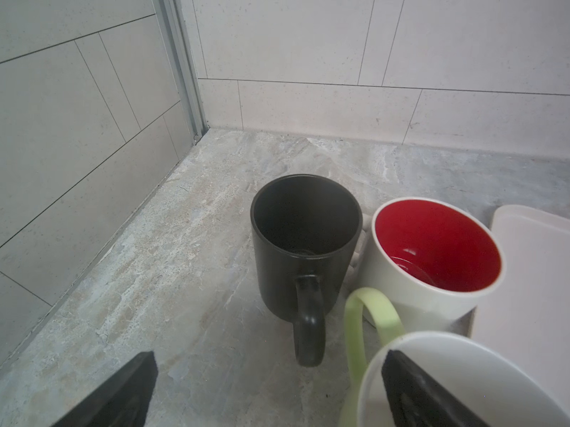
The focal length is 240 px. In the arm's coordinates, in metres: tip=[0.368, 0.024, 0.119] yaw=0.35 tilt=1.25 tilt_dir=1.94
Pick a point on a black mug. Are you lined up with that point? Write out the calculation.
Black mug: at (306, 215)
Going straight down, the gripper lands at: (272, 420)
Gap right in the picture ≈ 0.036 m
Gap up in the picture ≈ 0.132 m
Picture right, in the arm's axes = (cos(yaw), sin(yaw)) = (cos(0.35), sin(0.35)) = (0.939, 0.343)
Picture up, in the arm's axes = (-sin(yaw), cos(yaw)) = (-0.343, 0.939)
Move = gap right × picture right + gap up × picture up = 0.036 × (0.939, 0.343) + 0.132 × (-0.343, 0.939) = (-0.011, 0.136) m
Goal = tip + move = (0.368, 0.024) + (-0.011, 0.136) = (0.357, 0.160) m
Distance to move = √((-0.011)² + 0.136²) = 0.136 m
Lined up (within 0.02 m)? 0.136 ≥ 0.02, so no
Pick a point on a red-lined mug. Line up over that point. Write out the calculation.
Red-lined mug: at (432, 260)
Going straight down, the gripper lands at: (272, 420)
Gap right in the picture ≈ 0.145 m
Gap up in the picture ≈ 0.098 m
Picture right, in the arm's axes = (cos(yaw), sin(yaw)) = (cos(0.35), sin(0.35)) = (0.939, 0.343)
Picture up, in the arm's axes = (-sin(yaw), cos(yaw)) = (-0.343, 0.939)
Move = gap right × picture right + gap up × picture up = 0.145 × (0.939, 0.343) + 0.098 × (-0.343, 0.939) = (0.103, 0.142) m
Goal = tip + move = (0.368, 0.024) + (0.103, 0.142) = (0.471, 0.166) m
Distance to move = √(0.103² + 0.142²) = 0.175 m
Lined up to begin with (within 0.02 m)? 0.175 ≥ 0.02, so no
